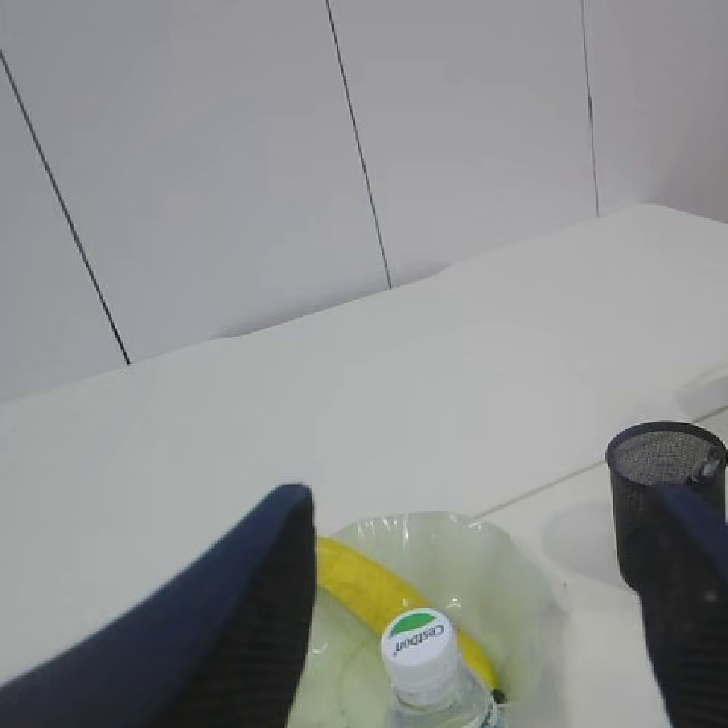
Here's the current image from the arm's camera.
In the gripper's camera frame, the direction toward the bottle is down.
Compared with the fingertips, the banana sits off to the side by 7.4 centimetres to the left.
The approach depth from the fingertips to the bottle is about 13.9 centimetres.
